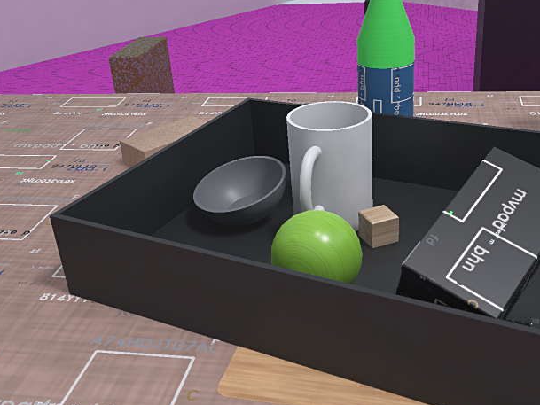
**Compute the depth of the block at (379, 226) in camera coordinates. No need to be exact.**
23 inches

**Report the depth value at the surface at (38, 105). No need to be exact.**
41 inches

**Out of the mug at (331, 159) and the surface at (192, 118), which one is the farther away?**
The surface at (192, 118)

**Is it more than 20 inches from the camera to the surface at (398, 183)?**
Yes

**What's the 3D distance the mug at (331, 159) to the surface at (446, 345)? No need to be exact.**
9 inches

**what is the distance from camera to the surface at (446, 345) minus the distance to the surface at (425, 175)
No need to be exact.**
-11 inches

